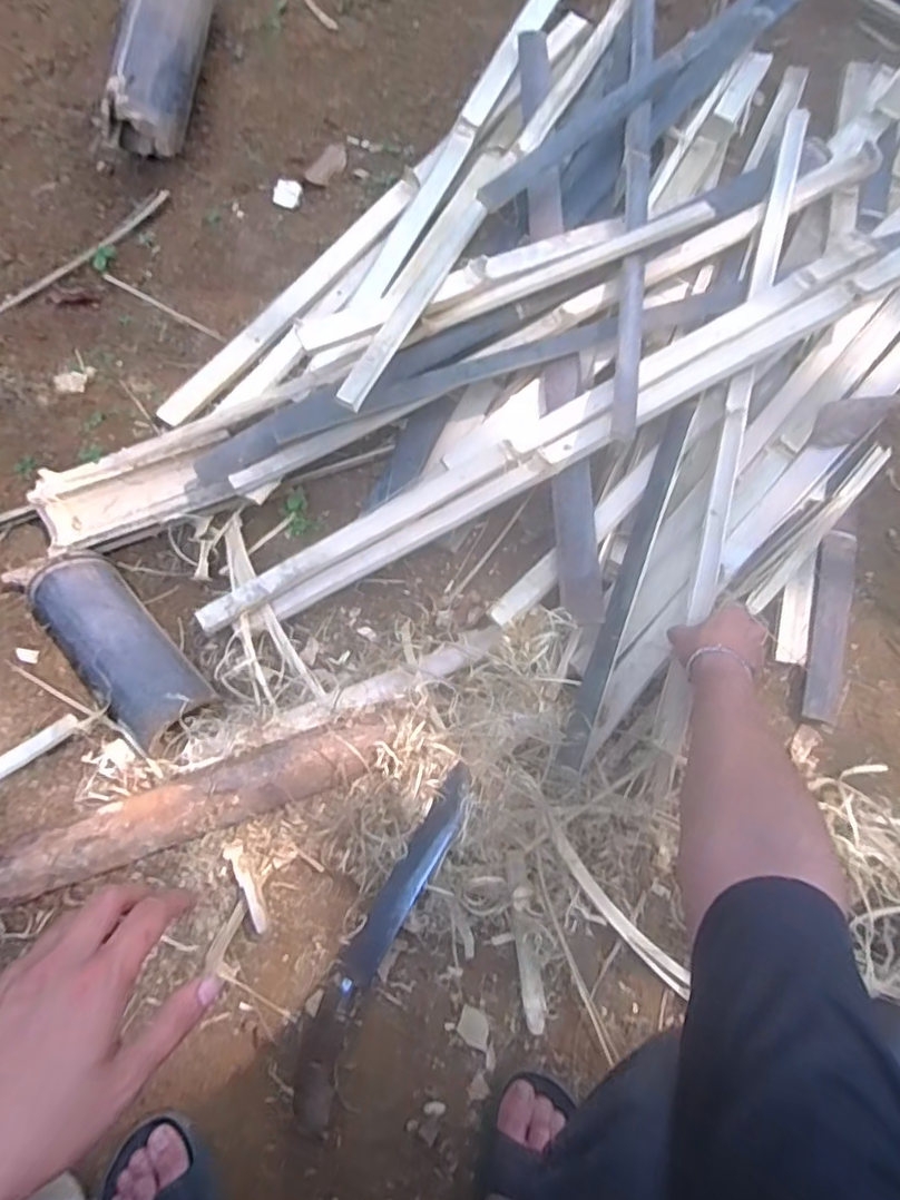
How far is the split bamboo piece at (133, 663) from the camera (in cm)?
71.5
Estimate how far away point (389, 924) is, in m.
0.63
